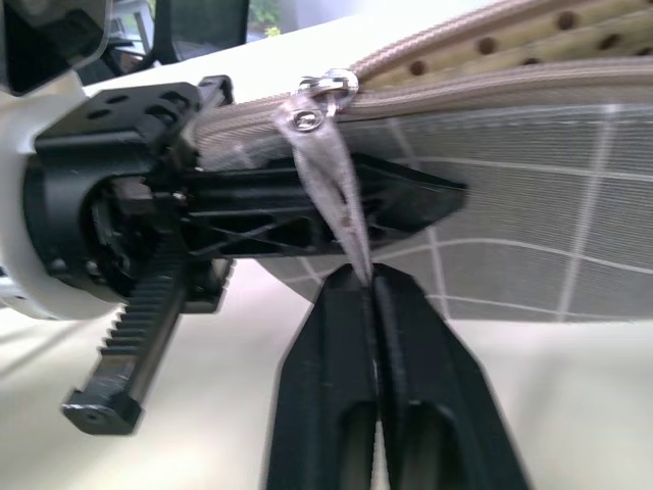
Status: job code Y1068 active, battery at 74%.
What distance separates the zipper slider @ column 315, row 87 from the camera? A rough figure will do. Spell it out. Nine centimetres.
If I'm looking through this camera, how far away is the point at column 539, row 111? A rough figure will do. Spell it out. Nine centimetres.
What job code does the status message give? The job code is Y1068.
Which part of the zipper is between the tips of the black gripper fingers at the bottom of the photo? Tab
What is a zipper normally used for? Opening and closing fabric items
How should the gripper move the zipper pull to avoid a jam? Hold the pull tab firmly and draw it smoothly along the line of the zipper.
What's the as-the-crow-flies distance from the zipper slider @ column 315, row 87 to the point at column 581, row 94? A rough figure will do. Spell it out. Five centimetres.
